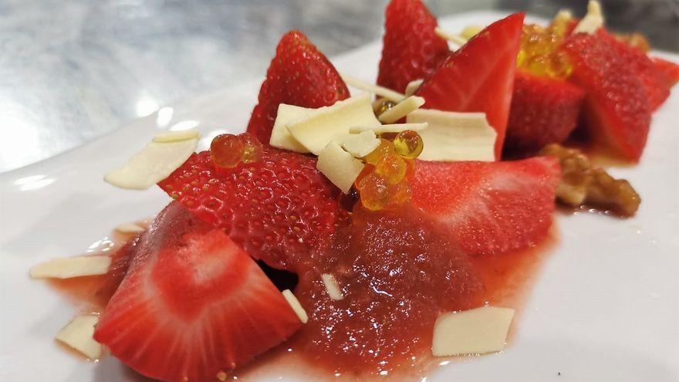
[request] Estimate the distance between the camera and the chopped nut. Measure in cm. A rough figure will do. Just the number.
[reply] 18
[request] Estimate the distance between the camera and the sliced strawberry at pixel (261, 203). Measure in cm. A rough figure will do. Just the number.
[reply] 15
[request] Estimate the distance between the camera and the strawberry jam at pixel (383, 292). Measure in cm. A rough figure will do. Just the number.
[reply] 15
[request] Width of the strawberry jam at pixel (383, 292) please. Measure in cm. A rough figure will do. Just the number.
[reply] 3
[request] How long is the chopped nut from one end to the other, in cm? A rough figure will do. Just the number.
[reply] 2
